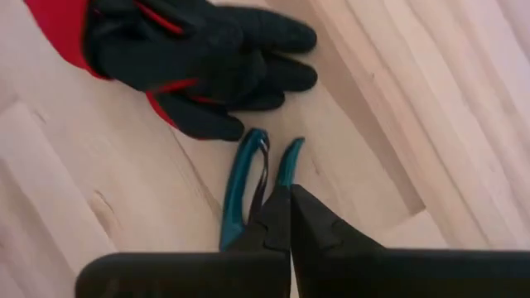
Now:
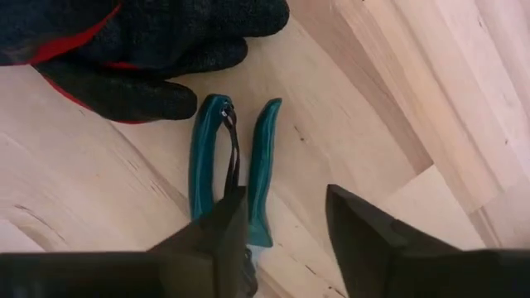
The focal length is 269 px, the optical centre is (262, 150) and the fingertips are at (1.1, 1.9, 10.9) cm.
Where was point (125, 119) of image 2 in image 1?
[195, 135]
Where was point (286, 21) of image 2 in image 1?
[314, 83]
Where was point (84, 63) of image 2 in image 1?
[180, 95]
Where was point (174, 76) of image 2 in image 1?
[232, 110]
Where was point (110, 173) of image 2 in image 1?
[168, 177]
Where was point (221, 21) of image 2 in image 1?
[271, 79]
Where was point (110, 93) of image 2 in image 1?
[191, 116]
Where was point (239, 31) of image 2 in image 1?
[282, 87]
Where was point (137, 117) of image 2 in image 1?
[203, 134]
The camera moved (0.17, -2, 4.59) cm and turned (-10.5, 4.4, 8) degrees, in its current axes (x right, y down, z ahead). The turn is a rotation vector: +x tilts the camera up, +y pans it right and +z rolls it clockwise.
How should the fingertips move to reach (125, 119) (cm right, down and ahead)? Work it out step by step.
In image 1: (195, 135)
Lens distortion: small
Without the rotation = (195, 135) rotated by (10.5, -4.4, -8) degrees = (166, 95)
Shift in x = 166 - 125 = 41 px
Pixels from centre = 166 - 262 = -96 px
Depth = (focal length * move right - pixels from centre * move ahead) / shift = (269 * 0.17 - (-96) * 4.59) / 41 = (45.73 - (-440.64)) / 41 = 486.37 / 41 = 11.9 cm
Right of the camera = (x - centre x) * depth / focal length = (125 - 262) * 11.9 / 269 = -6.1 cm
Down from the camera = (y - centre y) * depth / focal length = (119 - 150) * 11.9 / 269 = -1.4 cm
From the fingertips = (right, down, depth) - fingertips = (-6.1, -1.4, 11.9) - (1.1, 1.9, 10.9) = (-7.2, -3.3, 1.0) cm
Between the fingers? no
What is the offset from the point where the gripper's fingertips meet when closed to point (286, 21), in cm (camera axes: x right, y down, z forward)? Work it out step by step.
In image 1: (314, 83)
Lens distortion: small
Without the rotation = (314, 83) rotated by (10.5, -4.4, -8) degrees = (282, 23)
Shift in x = 282 - 286 = -4 px, too small to triangulate
Depth ≈ 13.1 cm
Right of the camera = (x - centre x) * depth / focal length = (286 - 262) * 13.1 / 269 = 1.2 cm
Down from the camera = (y - centre y) * depth / focal length = (21 - 150) * 13.1 / 269 = -6.3 cm
From the fingertips = (right, down, depth) - fingertips = (1.2, -6.3, 13.1) - (1.1, 1.9, 10.9) = (0.1, -8.2, 2.2) cm
Between the fingers? no
